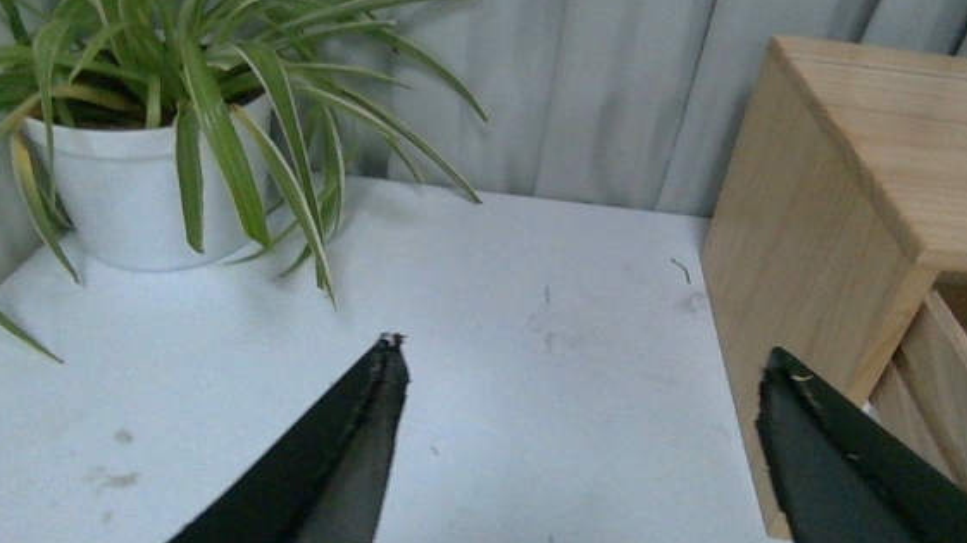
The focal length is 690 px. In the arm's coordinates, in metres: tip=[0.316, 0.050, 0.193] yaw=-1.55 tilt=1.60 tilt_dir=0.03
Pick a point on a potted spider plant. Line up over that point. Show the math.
Potted spider plant: at (147, 118)
Going straight down, the gripper lands: below the picture
Gap right in the picture: about -0.227 m
Gap up in the picture: about 0.326 m
Picture right, in the arm's axes = (cos(yaw), sin(yaw)) = (cos(-1.55), sin(-1.55)) = (0.021, -1.000)
Picture up, in the arm's axes = (-sin(yaw), cos(yaw)) = (1.000, 0.021)
Move = gap right * picture right + gap up * picture up = -0.227 * (0.021, -1.000) + 0.326 * (1.000, 0.021) = (0.321, 0.234) m
Goal = tip + move = (0.316, 0.050) + (0.321, 0.234) = (0.637, 0.284) m
Distance to move = sqrt(0.321^2 + 0.234^2) = 0.397 m
Lined up already (within 0.02 m)? 0.397 >= 0.02, so no
